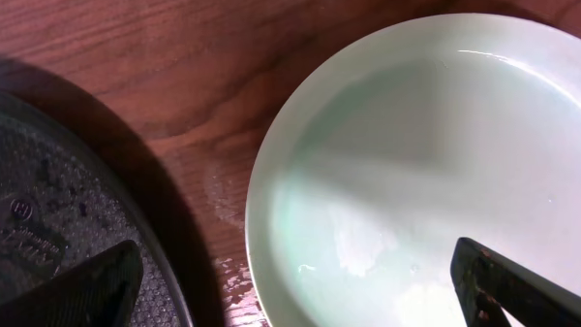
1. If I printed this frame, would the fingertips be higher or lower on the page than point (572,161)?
lower
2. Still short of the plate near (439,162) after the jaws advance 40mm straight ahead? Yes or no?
yes
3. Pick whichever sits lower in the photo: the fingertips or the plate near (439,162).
the fingertips
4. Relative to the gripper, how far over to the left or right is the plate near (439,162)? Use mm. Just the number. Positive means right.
74
